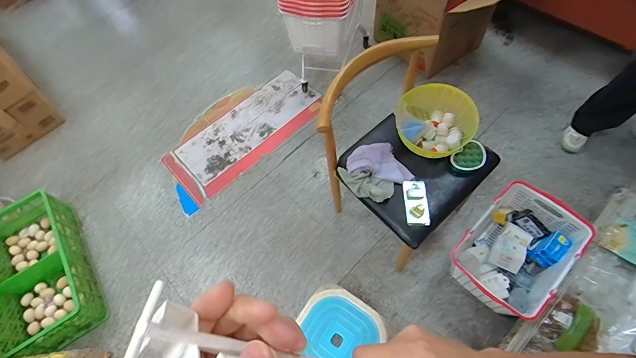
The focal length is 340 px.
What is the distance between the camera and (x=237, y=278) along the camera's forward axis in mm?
1365

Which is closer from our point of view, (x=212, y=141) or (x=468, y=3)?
(x=468, y=3)

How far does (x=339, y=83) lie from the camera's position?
0.926 m

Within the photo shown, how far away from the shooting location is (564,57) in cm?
163.7

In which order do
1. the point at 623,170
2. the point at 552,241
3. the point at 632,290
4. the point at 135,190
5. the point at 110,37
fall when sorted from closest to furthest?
the point at 632,290 → the point at 552,241 → the point at 623,170 → the point at 135,190 → the point at 110,37

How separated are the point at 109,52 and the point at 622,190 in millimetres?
2695

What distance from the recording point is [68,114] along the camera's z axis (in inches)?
76.81

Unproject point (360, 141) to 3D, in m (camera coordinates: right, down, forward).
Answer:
(0.153, -0.133, 1.215)

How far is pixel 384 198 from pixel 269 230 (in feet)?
2.089

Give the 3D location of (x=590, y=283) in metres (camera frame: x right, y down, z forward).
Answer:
(0.836, 0.321, 1.040)

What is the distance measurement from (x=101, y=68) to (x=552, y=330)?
8.268ft

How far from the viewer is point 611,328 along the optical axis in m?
0.973

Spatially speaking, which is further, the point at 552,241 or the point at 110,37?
the point at 110,37

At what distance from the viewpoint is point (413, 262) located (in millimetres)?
1381

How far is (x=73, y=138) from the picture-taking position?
1813 mm

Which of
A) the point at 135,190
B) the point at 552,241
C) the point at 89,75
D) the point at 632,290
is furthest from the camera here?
the point at 89,75

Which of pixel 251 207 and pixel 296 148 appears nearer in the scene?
pixel 251 207

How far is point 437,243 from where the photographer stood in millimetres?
1403

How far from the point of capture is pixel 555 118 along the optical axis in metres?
1.544

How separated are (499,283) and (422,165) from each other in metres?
0.506

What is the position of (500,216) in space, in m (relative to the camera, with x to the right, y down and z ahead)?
(0.708, 0.144, 1.315)

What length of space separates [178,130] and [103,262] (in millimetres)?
722

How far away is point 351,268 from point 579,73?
139.2 cm
